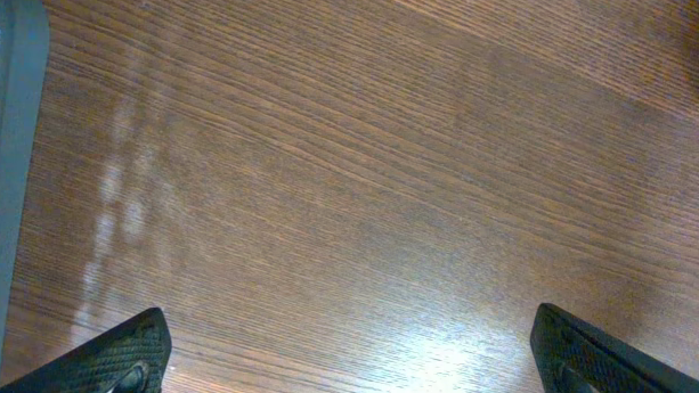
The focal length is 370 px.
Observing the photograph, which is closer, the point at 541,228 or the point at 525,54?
the point at 525,54

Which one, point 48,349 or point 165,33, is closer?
point 165,33

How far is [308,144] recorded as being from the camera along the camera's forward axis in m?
0.229

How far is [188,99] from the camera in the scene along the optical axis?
223 millimetres

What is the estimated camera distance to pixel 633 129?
0.743 ft

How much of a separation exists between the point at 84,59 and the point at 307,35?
0.133 metres

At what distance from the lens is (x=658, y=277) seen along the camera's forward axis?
0.818 ft

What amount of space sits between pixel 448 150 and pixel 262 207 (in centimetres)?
12.3

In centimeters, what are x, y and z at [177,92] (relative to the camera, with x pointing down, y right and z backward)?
(-6.2, -10.4, -22.2)

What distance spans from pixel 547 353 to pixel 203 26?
22.8 centimetres

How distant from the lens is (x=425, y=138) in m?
0.228

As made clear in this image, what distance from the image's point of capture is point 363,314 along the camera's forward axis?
10.08 inches

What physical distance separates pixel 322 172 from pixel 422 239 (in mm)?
79

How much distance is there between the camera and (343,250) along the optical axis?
24.5cm

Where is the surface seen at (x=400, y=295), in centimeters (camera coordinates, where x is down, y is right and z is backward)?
(6.8, 3.5, -25.2)

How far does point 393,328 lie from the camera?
0.847ft

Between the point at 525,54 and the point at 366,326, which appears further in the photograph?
the point at 366,326

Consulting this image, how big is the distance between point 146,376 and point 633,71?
0.281m

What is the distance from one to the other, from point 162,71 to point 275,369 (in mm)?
213

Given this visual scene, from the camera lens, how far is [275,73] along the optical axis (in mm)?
220

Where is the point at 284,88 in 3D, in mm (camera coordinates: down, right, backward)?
(-65, -39, -222)
